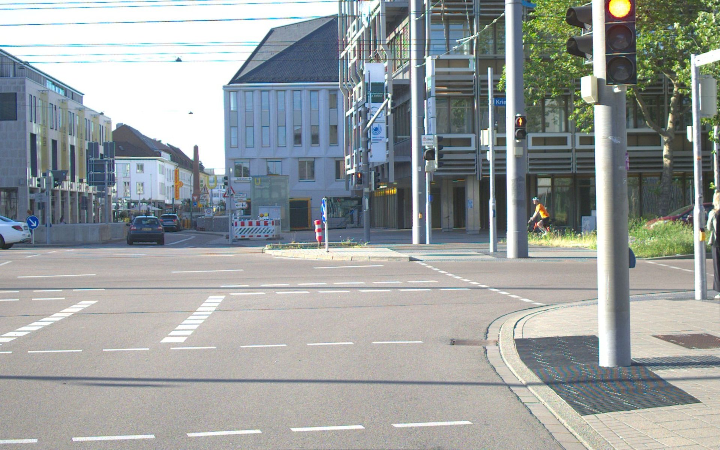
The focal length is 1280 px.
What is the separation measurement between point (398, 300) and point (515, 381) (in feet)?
27.4

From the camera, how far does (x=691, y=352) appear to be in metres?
12.6

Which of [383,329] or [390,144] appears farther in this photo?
[390,144]

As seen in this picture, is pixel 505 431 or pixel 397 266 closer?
pixel 505 431

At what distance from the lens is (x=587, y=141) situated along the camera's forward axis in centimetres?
6628

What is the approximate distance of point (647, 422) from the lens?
870 centimetres

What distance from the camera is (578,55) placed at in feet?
199

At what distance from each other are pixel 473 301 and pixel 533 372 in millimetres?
7641

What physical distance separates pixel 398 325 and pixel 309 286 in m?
6.95

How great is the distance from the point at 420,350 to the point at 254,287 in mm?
9337

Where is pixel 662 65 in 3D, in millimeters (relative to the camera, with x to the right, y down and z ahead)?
(13321, -6748, 56246)

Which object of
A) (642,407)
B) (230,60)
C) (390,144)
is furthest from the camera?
(390,144)

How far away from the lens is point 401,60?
220 ft

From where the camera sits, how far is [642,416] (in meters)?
8.92

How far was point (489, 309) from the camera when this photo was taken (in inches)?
696

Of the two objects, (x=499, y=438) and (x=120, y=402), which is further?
(x=120, y=402)

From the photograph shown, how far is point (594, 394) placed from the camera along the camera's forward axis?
32.8 ft

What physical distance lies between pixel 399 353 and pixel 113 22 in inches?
1024

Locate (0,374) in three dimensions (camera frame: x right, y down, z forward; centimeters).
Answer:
(-310, 133, 1117)

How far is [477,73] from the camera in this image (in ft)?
218

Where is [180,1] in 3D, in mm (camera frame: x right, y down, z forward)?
(-4674, -5746, 33904)

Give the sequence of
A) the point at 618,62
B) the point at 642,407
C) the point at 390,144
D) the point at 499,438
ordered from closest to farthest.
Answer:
the point at 499,438 → the point at 642,407 → the point at 618,62 → the point at 390,144

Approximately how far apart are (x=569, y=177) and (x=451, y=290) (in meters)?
50.6
